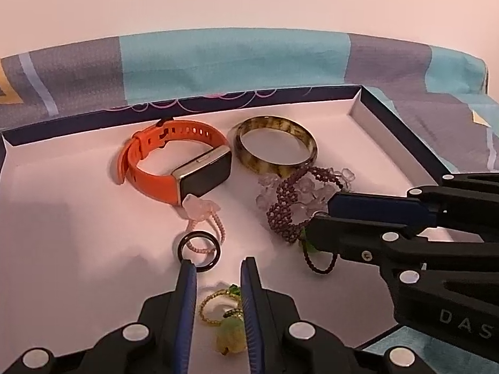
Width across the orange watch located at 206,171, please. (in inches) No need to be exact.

Best guess: 3 inches.

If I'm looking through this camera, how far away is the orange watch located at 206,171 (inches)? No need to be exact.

It's 7 inches away.

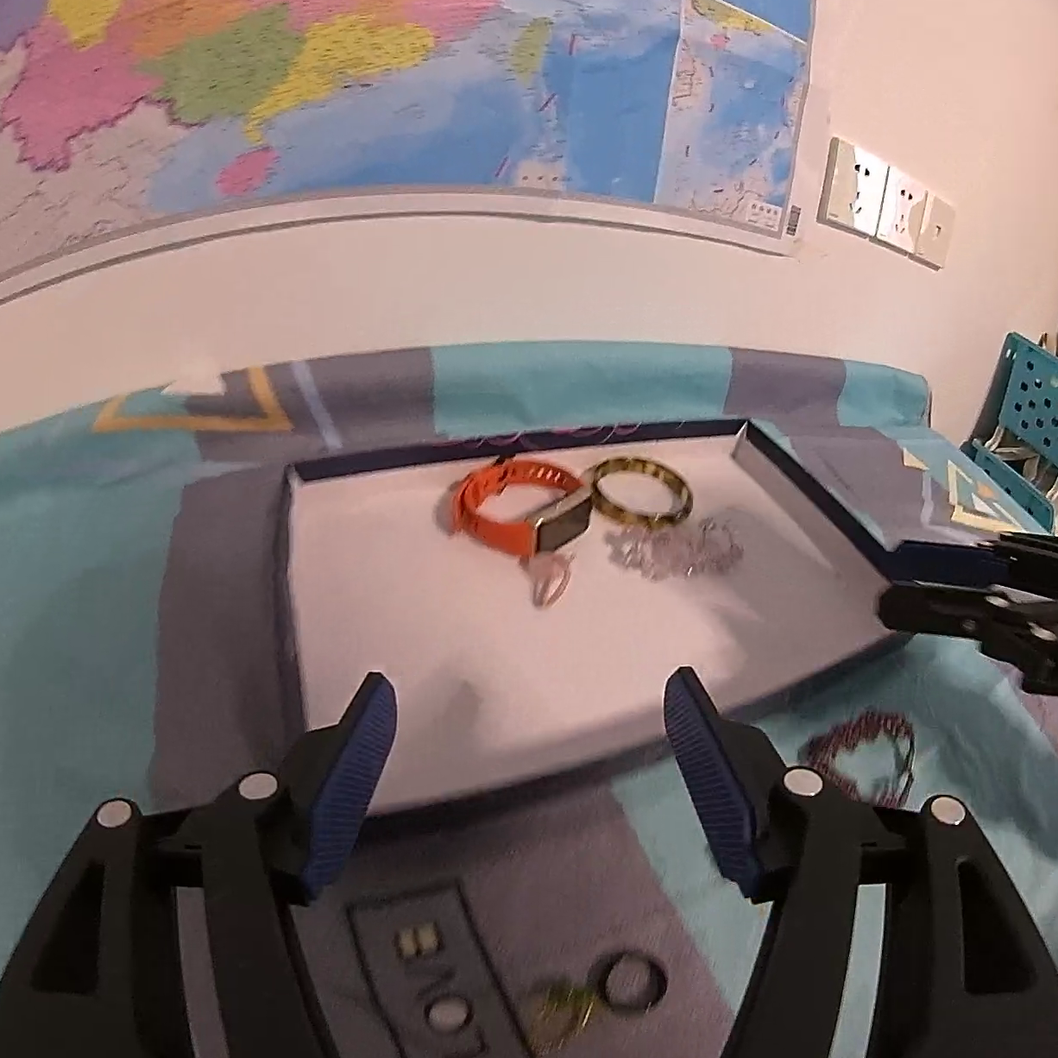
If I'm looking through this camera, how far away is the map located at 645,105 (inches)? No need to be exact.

It's 11 inches away.

